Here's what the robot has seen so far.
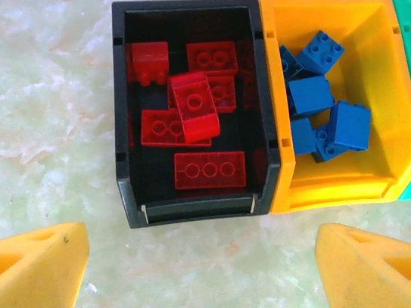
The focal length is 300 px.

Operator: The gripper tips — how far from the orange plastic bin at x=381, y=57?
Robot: 25.0cm
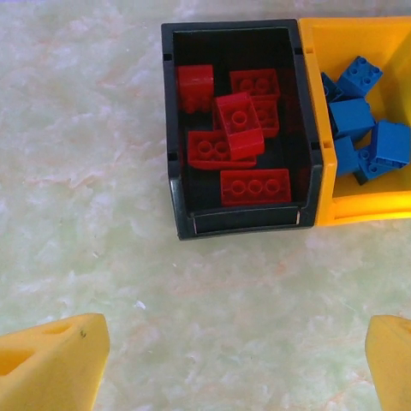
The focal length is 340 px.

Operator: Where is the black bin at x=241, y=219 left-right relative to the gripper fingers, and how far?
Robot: 0.3cm to the right
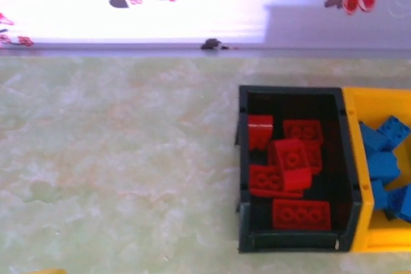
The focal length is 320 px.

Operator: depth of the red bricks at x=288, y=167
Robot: 36.2cm
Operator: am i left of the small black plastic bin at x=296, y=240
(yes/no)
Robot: Yes
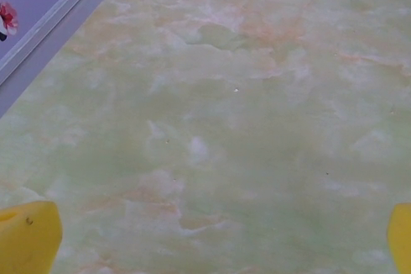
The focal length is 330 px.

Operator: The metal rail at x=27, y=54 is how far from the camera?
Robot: 28.1cm
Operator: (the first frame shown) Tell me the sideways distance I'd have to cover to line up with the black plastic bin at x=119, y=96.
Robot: 6.2cm to the left
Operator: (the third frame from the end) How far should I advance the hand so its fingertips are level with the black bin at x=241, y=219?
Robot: 17.7cm
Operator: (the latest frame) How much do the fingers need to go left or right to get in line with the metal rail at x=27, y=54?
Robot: 17.0cm to the left
